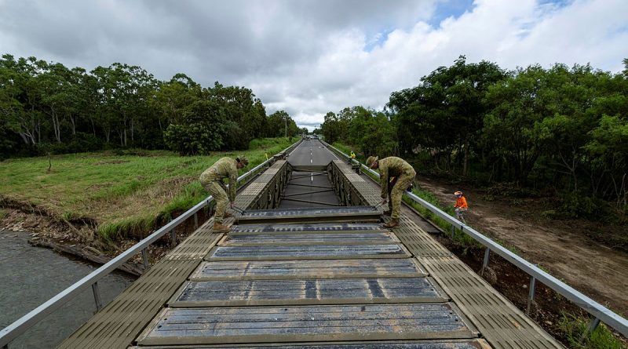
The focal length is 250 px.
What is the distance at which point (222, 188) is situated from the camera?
16.8 feet

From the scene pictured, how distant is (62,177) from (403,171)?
19.9 meters

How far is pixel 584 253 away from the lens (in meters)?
6.97

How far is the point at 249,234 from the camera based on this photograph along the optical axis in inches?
183

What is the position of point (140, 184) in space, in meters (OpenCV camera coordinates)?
(-9.07, 0.53, 12.98)

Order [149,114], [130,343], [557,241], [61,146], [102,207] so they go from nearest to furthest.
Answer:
[130,343]
[557,241]
[102,207]
[61,146]
[149,114]

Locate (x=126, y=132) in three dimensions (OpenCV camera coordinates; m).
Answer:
(-29.56, -6.57, 39.12)

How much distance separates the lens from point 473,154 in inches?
792

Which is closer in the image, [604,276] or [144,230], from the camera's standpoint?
[604,276]

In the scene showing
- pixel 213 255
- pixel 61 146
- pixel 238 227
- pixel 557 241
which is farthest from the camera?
pixel 61 146

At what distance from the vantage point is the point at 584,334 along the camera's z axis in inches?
88.6

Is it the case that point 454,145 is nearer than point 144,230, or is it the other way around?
point 144,230

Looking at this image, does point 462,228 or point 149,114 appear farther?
point 149,114

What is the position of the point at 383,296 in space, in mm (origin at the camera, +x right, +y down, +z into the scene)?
(777, 1361, 2771)

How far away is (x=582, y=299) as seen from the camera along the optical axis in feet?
7.24

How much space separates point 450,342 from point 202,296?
2.55 meters

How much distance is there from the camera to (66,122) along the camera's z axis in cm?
3359

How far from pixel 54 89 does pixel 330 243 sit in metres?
38.0

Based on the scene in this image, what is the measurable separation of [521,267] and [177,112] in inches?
1432

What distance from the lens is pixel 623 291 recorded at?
5277 millimetres

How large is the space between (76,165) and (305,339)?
26.4 m

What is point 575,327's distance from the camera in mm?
3551

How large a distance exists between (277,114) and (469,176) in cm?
6680
